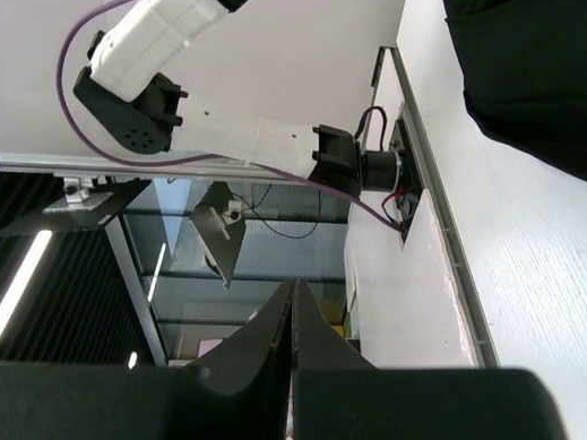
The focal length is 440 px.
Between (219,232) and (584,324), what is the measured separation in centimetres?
97.1

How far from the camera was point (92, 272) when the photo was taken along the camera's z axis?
171.85 inches

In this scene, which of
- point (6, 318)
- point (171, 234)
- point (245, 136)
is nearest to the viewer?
point (245, 136)

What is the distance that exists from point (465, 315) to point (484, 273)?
5.4 cm

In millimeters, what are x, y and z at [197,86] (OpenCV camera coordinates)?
(-202, -282, 957)

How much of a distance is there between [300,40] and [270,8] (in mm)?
80

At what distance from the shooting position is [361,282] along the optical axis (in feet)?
3.296

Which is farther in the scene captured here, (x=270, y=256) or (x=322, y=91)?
(x=270, y=256)

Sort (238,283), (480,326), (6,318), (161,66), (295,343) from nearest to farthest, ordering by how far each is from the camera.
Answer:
(295,343) < (480,326) < (161,66) < (6,318) < (238,283)

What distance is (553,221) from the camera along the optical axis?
0.980ft

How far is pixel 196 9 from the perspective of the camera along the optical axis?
0.430 m

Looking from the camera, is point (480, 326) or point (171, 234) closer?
point (480, 326)

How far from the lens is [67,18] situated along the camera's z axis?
2.810 feet

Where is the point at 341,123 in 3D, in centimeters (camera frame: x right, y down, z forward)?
(10.8, -21.7, 100.9)

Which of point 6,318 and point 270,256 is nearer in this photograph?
point 6,318

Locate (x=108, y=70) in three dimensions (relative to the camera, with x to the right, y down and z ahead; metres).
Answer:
(-0.200, -0.161, 0.492)

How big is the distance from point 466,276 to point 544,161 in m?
0.174

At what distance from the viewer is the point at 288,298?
0.401 ft

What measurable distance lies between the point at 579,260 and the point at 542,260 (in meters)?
0.040

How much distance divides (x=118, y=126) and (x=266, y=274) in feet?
14.648

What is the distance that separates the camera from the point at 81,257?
13.792 feet

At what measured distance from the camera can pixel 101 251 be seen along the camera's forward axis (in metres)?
4.539

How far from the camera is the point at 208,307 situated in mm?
5357
